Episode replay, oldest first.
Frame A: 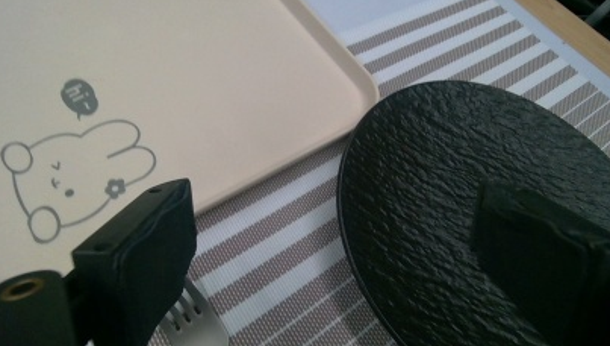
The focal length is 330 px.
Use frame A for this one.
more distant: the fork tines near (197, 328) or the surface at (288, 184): the surface at (288, 184)
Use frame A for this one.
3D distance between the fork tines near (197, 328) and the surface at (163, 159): 10.0 centimeters
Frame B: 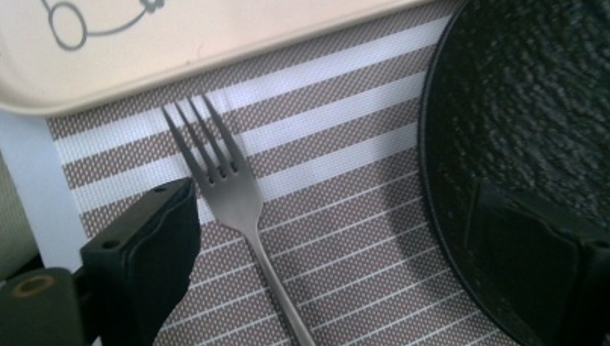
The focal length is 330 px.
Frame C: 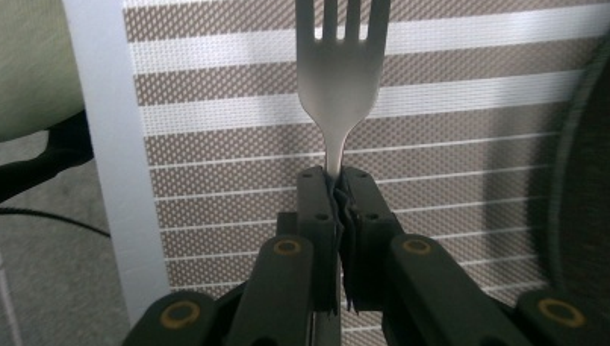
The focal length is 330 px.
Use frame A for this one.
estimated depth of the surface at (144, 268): 6.8 centimeters
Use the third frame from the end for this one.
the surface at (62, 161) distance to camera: 19.1 centimeters
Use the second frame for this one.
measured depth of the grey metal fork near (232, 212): 15.0 centimeters
